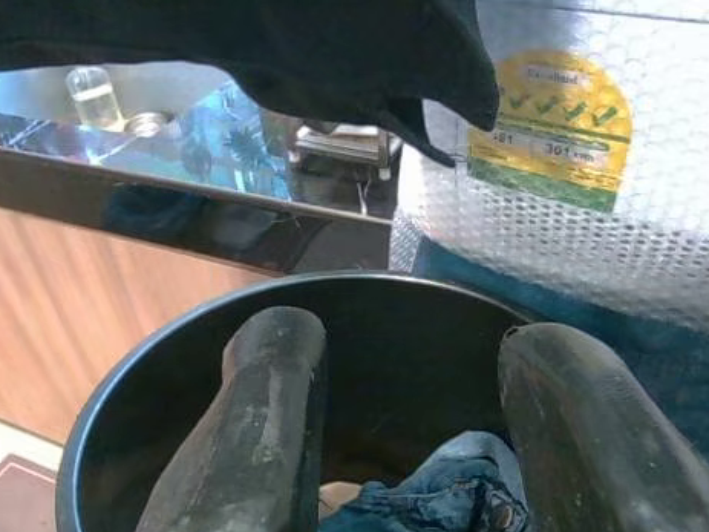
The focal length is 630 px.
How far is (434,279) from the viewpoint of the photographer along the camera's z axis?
0.413m

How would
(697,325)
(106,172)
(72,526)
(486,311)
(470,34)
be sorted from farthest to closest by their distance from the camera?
(106,172) > (486,311) > (697,325) > (72,526) > (470,34)

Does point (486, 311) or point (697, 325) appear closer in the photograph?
point (697, 325)

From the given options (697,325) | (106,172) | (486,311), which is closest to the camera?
(697,325)

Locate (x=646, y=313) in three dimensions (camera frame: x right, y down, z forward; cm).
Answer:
(16.7, 2.7, 34.9)

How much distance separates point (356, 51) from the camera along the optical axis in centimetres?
19.4

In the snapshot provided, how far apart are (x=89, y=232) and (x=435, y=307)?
0.521 meters

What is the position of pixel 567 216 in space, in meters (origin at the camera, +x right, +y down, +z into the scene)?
(0.116, -0.027, 0.337)

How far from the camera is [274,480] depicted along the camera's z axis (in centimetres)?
5.9

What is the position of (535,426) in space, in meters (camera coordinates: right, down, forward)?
(0.025, 0.022, 0.085)

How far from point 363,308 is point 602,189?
0.181 metres

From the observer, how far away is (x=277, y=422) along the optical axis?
0.214 feet

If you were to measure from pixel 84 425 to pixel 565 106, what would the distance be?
28.6 cm

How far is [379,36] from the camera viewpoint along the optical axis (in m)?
0.186

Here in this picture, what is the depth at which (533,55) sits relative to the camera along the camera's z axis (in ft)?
0.945

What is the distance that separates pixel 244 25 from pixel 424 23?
0.057m

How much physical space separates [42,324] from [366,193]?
582 mm

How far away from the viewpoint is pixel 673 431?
0.067m

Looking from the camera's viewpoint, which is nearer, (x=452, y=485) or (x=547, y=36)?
(x=547, y=36)

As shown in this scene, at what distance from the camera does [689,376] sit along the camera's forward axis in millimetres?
359

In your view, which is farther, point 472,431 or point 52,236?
point 52,236

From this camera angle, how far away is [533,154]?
0.321m

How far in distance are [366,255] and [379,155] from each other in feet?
0.312
